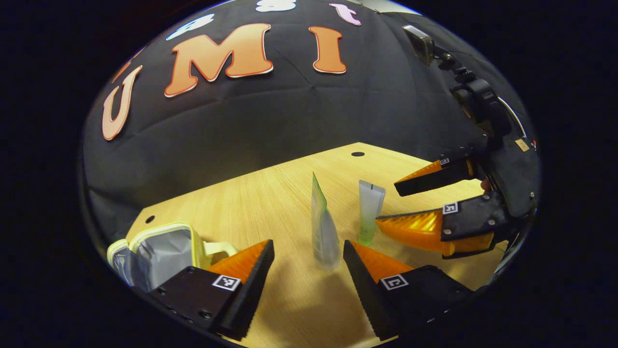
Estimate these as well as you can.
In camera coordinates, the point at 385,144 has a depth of 30.9 inches.
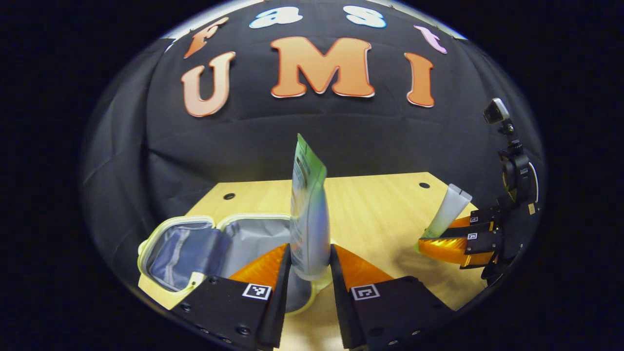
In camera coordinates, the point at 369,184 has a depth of 24.8 inches.
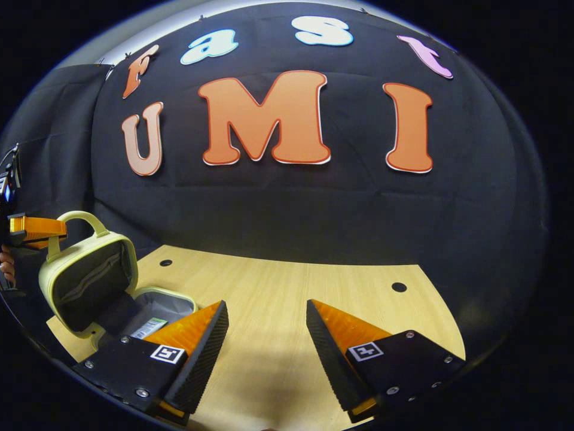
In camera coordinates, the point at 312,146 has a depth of 17.4 inches.
